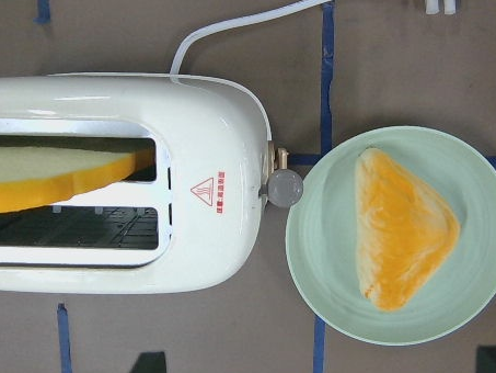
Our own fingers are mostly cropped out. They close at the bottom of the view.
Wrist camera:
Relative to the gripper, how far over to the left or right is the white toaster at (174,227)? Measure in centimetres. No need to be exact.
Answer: 7 cm to the left.
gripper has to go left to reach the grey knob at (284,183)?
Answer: yes
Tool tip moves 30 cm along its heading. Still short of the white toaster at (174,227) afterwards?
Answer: no
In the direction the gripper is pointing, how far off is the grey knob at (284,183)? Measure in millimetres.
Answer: 160 mm or so.
